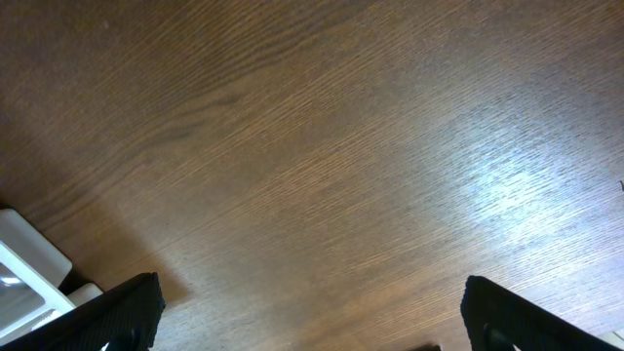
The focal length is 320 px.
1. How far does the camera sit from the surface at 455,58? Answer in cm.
22.0 cm
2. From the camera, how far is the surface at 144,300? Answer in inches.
3.4 in
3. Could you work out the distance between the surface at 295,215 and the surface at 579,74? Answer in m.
0.236 m
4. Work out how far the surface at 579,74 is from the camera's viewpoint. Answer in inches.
8.6 in
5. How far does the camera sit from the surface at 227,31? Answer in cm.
22.4 cm
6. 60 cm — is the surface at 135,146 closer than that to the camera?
yes
